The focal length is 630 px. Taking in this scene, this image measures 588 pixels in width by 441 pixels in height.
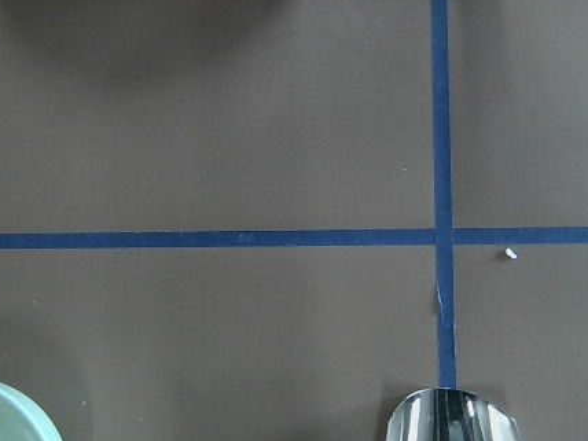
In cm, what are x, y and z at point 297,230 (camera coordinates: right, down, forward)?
(0.2, 0.6, 38.9)

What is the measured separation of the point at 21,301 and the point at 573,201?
1.132ft

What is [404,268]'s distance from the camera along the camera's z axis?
0.38 metres

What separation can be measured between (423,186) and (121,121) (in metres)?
0.20

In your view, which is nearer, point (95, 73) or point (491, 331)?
point (491, 331)

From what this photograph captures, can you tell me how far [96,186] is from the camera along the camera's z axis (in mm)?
403

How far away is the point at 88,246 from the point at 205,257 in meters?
0.07

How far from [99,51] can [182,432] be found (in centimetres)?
24.6

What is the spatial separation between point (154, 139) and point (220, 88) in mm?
53

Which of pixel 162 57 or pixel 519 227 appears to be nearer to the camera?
pixel 519 227

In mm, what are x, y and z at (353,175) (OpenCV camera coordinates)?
(37, -28, 390)

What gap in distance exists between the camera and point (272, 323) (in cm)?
38.6

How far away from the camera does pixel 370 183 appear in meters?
0.39

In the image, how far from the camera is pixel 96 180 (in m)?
0.40

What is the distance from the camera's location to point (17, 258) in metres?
0.40

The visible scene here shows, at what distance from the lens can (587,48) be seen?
38.4 cm

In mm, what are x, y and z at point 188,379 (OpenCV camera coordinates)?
(-64, 98, 387)

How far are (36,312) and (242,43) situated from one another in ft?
0.70

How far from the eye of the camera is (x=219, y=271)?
39.2 cm

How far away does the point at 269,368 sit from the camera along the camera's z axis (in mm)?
384

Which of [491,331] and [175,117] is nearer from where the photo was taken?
[491,331]
